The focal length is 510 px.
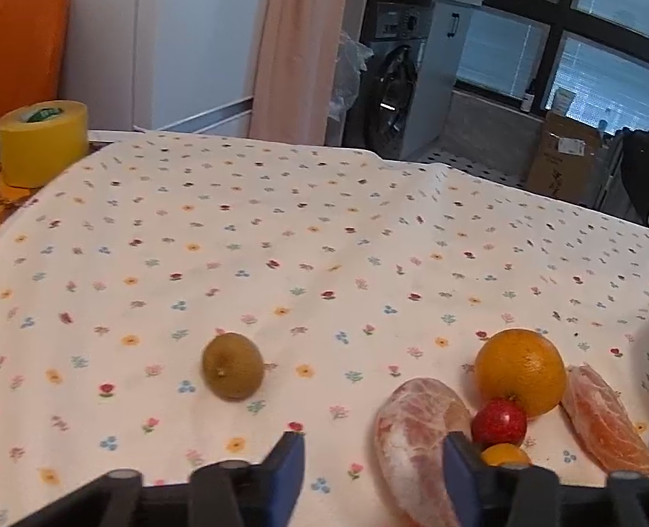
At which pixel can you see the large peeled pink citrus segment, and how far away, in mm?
(423, 454), 173 mm

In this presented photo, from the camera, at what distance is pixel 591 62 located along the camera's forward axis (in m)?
2.28

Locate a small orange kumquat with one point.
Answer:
(505, 456)

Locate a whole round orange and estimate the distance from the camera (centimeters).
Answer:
(519, 373), 20.3 centimeters

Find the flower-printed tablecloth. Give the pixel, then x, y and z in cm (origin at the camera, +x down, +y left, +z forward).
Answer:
[259, 250], at (-0.8, 3.9, 30.8)

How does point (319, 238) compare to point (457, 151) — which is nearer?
point (319, 238)

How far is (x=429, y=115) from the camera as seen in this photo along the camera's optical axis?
2.43m

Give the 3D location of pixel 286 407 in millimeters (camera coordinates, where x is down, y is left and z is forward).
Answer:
(60, 17, 207)

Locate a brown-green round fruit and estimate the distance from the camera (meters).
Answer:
(232, 366), 0.201 meters

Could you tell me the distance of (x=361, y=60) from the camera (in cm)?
139.9

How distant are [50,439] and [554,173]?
246.7 centimetres

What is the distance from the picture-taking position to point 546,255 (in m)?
0.36

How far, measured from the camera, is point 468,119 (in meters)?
2.65

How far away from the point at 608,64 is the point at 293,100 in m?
2.02

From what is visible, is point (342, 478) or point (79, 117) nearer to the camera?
point (342, 478)

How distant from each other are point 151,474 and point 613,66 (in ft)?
9.29

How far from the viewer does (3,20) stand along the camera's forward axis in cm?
77.0

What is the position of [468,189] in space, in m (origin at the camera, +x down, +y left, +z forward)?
(-0.067, -0.126, 0.435)

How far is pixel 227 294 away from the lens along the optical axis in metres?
0.27

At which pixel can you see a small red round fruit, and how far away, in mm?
(499,422), 192 mm

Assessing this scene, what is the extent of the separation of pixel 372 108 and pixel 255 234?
4.926 feet

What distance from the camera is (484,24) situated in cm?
247.4

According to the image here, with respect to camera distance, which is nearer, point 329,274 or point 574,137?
point 329,274
